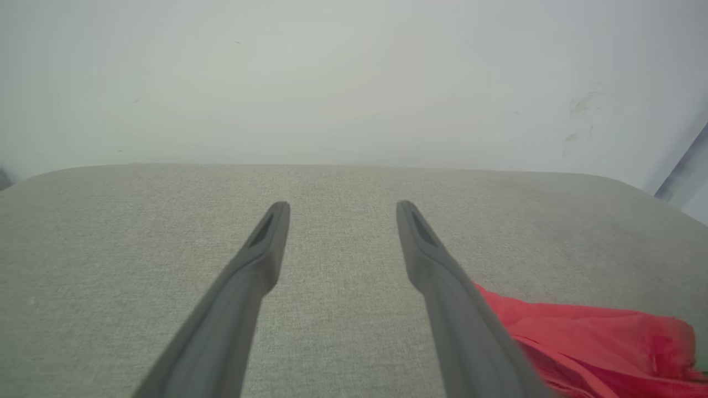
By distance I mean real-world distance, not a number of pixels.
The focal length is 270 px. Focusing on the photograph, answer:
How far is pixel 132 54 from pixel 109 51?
4.1 cm

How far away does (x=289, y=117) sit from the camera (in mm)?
589

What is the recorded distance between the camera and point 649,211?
1.399 ft

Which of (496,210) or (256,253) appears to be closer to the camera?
(256,253)

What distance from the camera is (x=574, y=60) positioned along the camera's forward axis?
24.52 inches

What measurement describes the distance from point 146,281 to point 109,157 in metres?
0.544

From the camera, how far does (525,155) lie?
735 mm

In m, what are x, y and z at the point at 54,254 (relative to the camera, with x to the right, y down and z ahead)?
(-0.275, 0.060, 0.231)

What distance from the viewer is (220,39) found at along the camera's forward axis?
0.499m

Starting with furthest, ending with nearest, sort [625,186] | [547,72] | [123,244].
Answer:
[547,72], [625,186], [123,244]

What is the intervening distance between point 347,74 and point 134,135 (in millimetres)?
475

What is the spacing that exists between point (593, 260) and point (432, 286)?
334 millimetres

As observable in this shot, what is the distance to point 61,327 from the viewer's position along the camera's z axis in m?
0.177

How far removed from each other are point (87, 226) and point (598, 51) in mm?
1000

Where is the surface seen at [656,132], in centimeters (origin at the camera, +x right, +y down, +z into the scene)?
(92.1, -17.1, 77.5)

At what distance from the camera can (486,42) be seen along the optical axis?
57.4 centimetres

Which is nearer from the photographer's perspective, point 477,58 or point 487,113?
point 477,58

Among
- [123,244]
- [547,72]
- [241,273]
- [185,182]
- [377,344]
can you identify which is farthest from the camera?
[547,72]

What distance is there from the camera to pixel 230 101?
1.828 ft

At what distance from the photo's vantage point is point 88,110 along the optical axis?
1.730ft

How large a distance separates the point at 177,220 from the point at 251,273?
0.265 metres

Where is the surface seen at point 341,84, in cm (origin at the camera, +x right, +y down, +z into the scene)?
(-2.6, -22.2, 57.1)

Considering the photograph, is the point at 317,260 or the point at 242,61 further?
the point at 242,61
